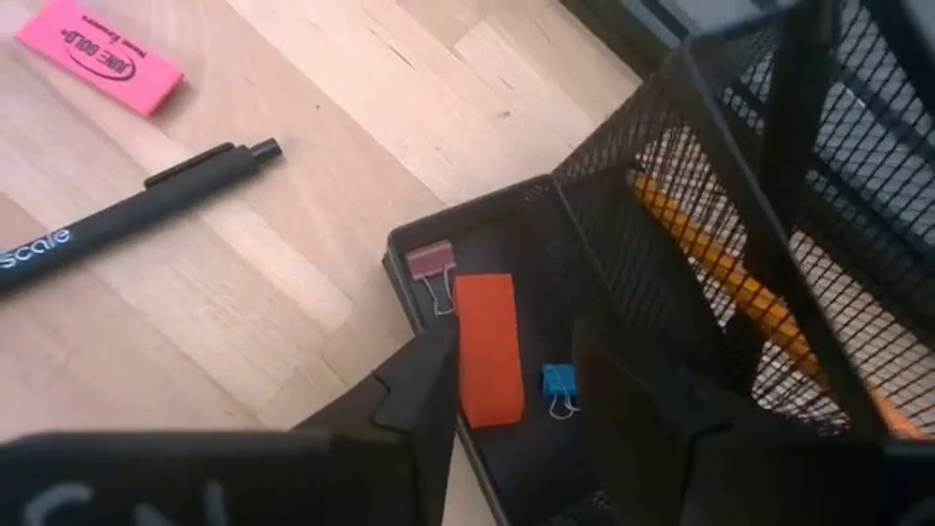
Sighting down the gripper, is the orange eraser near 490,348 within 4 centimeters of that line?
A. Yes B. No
A

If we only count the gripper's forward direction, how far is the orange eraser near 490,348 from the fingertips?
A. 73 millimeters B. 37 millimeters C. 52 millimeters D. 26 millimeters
B

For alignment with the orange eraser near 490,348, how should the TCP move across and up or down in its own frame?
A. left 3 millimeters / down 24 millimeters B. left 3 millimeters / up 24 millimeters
A

